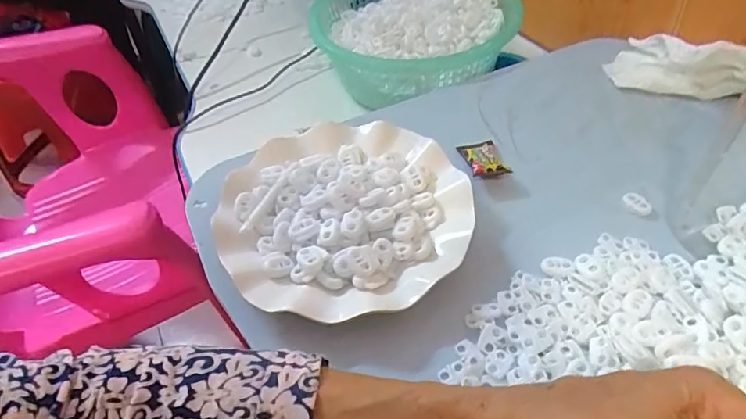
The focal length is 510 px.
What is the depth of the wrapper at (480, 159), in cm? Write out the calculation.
Edge pixels: (455, 148), (512, 172)
True size ≈ 5.1 cm
Size in pixels = √((512 - 455)² + (172 - 148)²) = 62 px
Distance = focal length · true size / size in pixels = 510 · 5.1 / 62 = 42.0 cm
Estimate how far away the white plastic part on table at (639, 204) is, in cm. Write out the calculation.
Edge pixels: (626, 193), (648, 214)
True size ≈ 2.3 cm
Size in pixels = √((648 - 626)² + (214 - 193)²) = 30 px
Distance = focal length · true size / size in pixels = 510 · 2.3 / 30 = 39.1 cm
